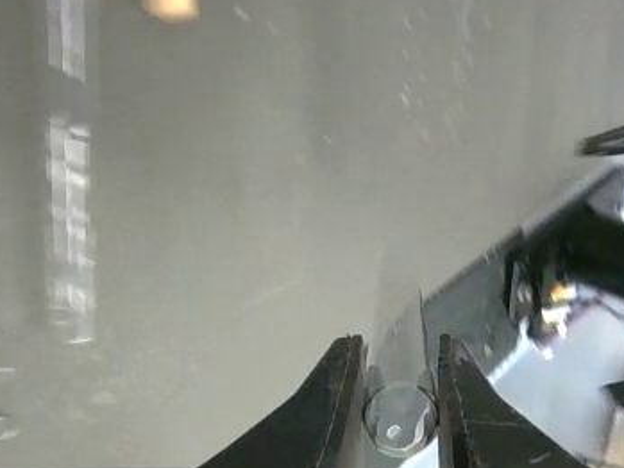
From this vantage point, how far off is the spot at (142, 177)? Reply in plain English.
Roughly 245 millimetres from the viewpoint.

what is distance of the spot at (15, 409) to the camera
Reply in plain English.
Its depth is about 238 millimetres.

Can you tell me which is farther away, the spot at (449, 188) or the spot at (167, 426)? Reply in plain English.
The more distant is the spot at (449, 188).

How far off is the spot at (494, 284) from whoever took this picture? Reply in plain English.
485 millimetres from the camera.

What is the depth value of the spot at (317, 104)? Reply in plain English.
The depth is 296 millimetres.

